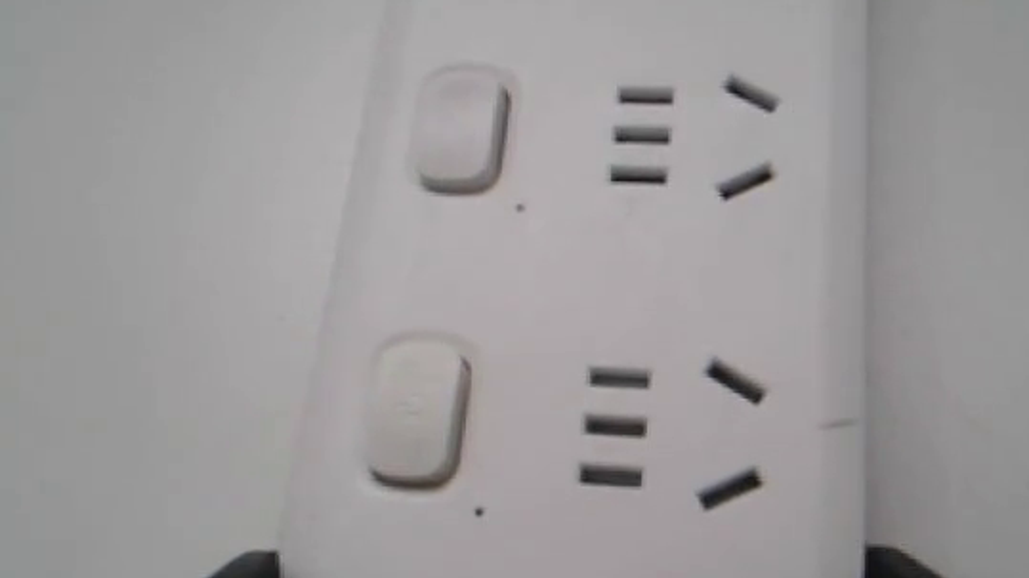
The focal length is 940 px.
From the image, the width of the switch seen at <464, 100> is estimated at 0.5 in.
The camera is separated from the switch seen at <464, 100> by 5.2 in.
